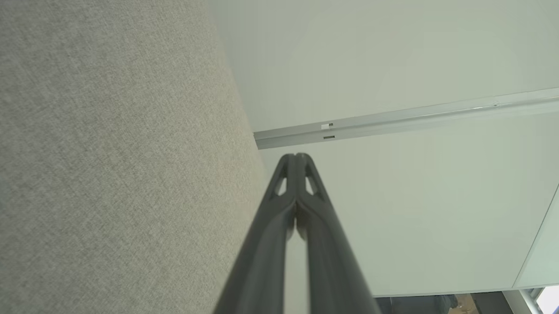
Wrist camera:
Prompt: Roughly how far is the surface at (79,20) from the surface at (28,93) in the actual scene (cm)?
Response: approx. 6.2 cm

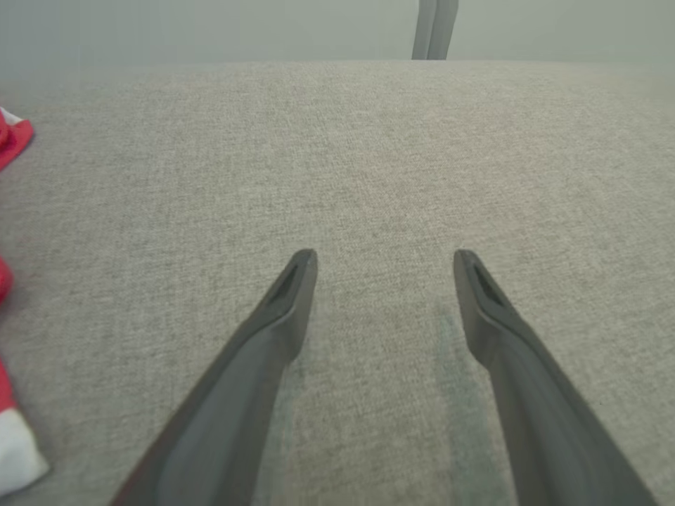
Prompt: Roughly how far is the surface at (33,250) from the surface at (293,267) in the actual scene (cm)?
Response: approx. 10.7 cm

